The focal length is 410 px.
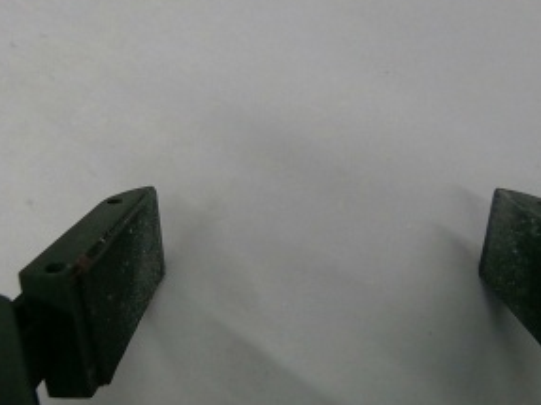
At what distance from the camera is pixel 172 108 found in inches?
4.93

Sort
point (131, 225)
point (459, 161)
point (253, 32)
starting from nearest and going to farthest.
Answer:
point (131, 225) < point (459, 161) < point (253, 32)

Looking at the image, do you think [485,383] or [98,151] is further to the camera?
[98,151]

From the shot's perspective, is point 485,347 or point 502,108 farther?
point 502,108

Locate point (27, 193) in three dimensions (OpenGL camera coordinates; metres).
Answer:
(-0.066, 0.003, -0.114)

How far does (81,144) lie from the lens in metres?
0.120

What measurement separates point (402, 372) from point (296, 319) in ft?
0.087

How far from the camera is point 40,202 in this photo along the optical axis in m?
0.113

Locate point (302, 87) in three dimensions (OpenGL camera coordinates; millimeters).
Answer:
(10, 36, -127)

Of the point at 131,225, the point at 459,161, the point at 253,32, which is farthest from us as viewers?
the point at 253,32

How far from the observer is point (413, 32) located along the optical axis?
0.137 meters

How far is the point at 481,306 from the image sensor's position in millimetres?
97

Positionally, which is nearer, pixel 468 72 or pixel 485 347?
pixel 485 347

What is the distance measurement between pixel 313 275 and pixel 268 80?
0.210ft

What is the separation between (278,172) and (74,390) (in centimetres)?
7.0

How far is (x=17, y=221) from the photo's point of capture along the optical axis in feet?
0.363

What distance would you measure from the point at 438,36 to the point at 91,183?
12.0 centimetres

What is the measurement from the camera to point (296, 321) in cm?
9.7

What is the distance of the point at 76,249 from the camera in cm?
6.5

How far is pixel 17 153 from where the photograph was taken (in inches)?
4.71

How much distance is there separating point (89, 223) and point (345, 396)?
0.065m

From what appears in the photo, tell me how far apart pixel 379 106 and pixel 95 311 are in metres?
0.097

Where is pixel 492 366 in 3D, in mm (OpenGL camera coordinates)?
(51, -38, -92)
